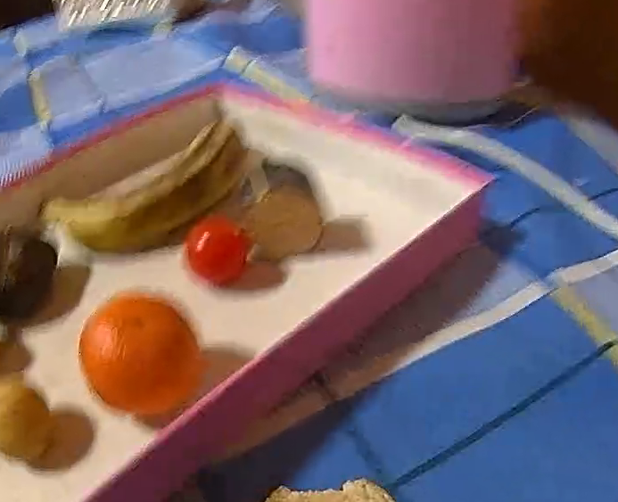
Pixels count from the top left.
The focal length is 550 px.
> distance camera the point at (539, 242)
Tell me briefly.
24.4 cm.
> Based on this photo, what's the distance between the point at (539, 242) and the point at (54, 158)? Tell me briefly.
Roughly 24.7 cm.
> What's the distance to the point at (127, 465) from the camera position? Tell me briefly.
12.6 cm.
> How far is the point at (403, 12) from where the picture was taken? Tell me briefly.
About 30.8 cm from the camera.
> Is the distance from the camera to the point at (405, 151) smaller than the distance from the camera to the point at (347, 461)?
No.
> Can you estimate how far the point at (347, 461) is from the point at (104, 243)? Tell me briefly.
Best guess: 14.5 cm.
> depth from camera for the point at (54, 158)
Tell me briefly.
Its depth is about 27.2 cm.
> The point at (104, 243) — depth? Tell me briefly.
About 23.4 cm from the camera.
